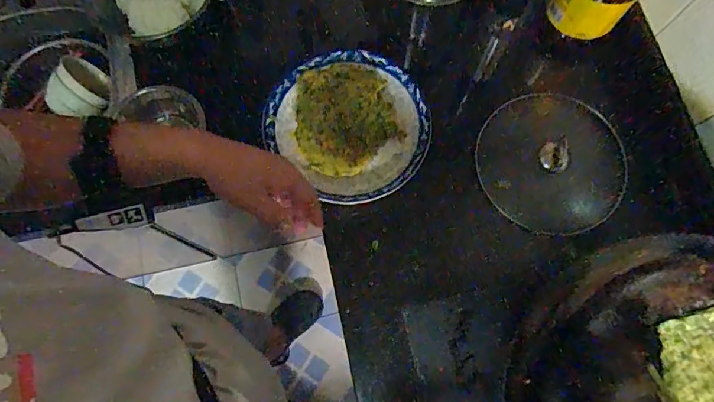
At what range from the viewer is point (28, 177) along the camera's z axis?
17.46 inches

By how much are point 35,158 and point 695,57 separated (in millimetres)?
831

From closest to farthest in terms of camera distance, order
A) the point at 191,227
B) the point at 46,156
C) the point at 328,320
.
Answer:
1. the point at 46,156
2. the point at 191,227
3. the point at 328,320

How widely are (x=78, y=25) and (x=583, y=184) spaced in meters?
0.895

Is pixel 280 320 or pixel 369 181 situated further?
pixel 280 320

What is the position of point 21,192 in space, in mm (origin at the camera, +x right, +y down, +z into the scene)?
(-335, -9, 452)

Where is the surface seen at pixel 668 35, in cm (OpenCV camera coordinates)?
(46.0, -24.4, 66.8)

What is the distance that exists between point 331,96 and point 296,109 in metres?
0.063

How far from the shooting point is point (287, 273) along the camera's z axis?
1.451 m

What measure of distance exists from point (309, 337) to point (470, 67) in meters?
1.004

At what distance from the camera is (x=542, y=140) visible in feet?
2.390

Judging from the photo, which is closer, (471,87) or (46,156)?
(46,156)

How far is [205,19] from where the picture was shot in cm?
80.6

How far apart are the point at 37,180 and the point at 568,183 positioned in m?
0.692

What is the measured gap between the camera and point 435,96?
2.403 ft

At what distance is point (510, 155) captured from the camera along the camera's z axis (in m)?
0.713

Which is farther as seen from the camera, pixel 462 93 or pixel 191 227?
pixel 191 227

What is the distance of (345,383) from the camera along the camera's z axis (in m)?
1.369

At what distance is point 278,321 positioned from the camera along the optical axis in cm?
142.6

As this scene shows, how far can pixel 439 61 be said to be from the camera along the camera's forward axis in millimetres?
731

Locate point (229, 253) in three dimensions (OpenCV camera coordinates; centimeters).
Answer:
(-38.5, 15.8, 136.1)

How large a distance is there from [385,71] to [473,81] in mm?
146

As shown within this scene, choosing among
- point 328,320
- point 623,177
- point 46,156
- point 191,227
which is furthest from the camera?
point 328,320
